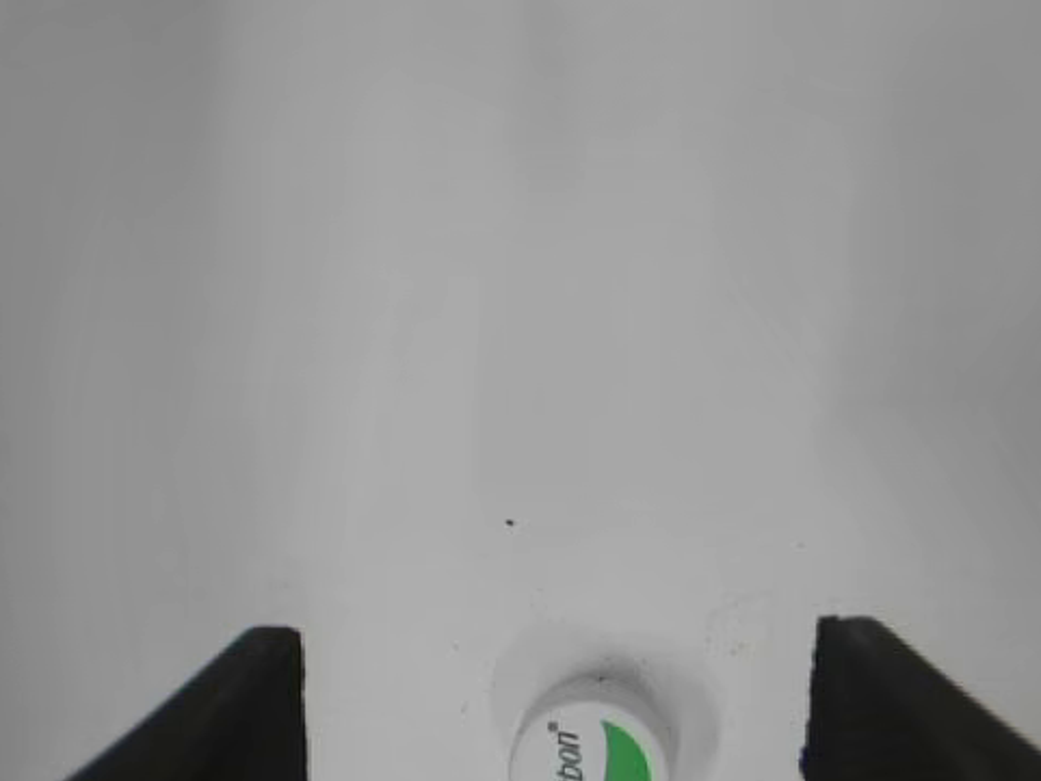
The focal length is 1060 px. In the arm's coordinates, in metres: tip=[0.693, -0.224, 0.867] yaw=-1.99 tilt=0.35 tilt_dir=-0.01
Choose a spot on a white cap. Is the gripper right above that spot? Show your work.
White cap: at (591, 769)
Going straight down, the gripper lands at: (612, 565)
Offset right in the picture ≈ -0.003 m
Offset up in the picture ≈ -0.037 m
Picture right, in the arm's axes = (cos(yaw), sin(yaw)) = (cos(-1.99), sin(-1.99)) = (-0.407, -0.913)
Picture up, in the arm's axes = (-sin(yaw), cos(yaw)) = (0.913, -0.407)
Move = offset right × picture right + offset up × picture up = -0.003 × (-0.407, -0.913) + (-0.037) × (0.913, -0.407) = (-0.033, 0.018) m
Target = tip + move = (0.693, -0.224) + (-0.033, 0.018) = (0.660, -0.206) m
Distance to move = √((-0.033)² + 0.018²) = 0.038 m
Lined up (within 0.02 m)? 0.038 ≥ 0.02, so no
